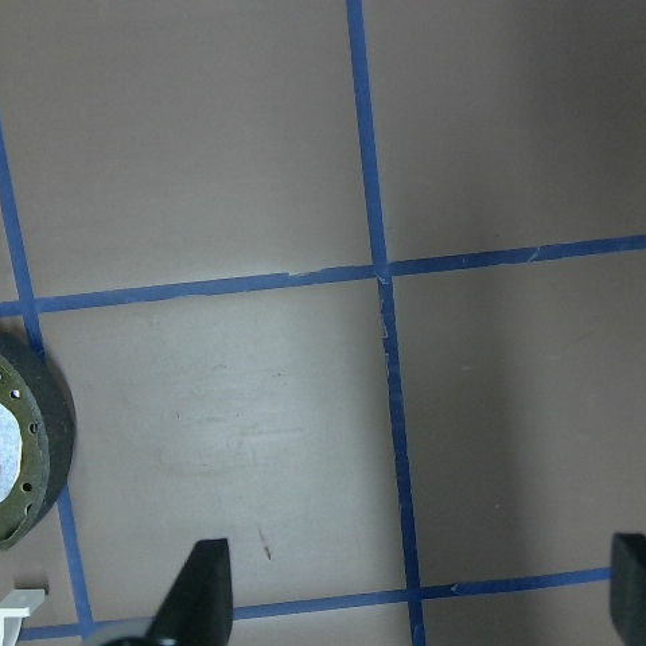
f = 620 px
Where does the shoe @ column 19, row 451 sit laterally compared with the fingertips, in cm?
left by 25.2 centimetres
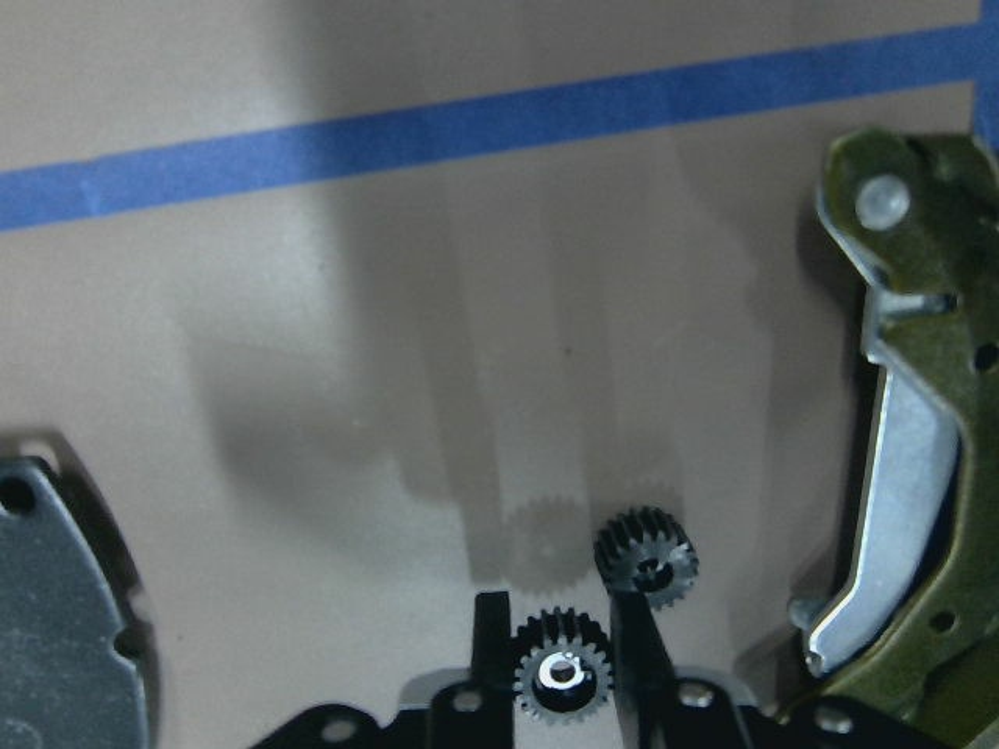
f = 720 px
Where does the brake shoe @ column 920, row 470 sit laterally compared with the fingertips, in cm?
right by 7.7 centimetres
